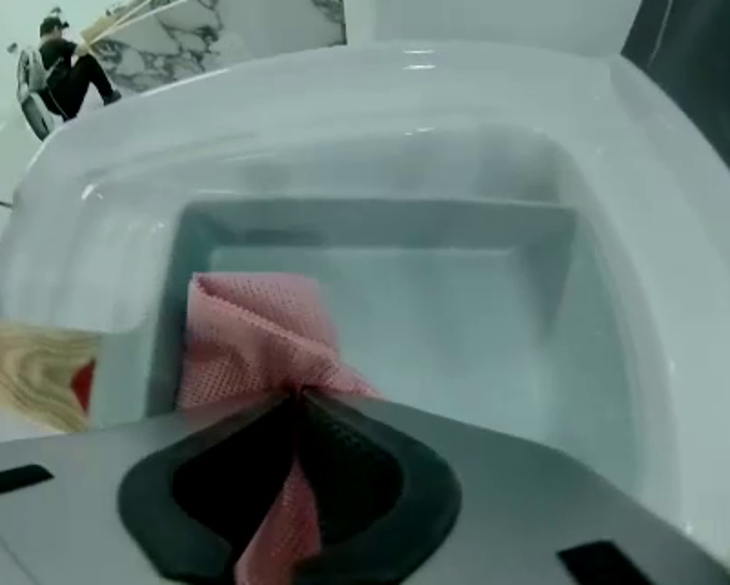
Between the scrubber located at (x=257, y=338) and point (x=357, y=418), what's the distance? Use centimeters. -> 5.3 cm
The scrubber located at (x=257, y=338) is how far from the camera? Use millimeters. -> Roughly 111 mm.
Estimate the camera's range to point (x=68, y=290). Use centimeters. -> Close to 10.9 cm.
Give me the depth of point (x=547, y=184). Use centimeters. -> 13.7 cm from the camera.
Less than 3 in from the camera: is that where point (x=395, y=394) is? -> Nope.
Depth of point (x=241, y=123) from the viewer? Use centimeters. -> It's roughly 12.4 cm from the lens.
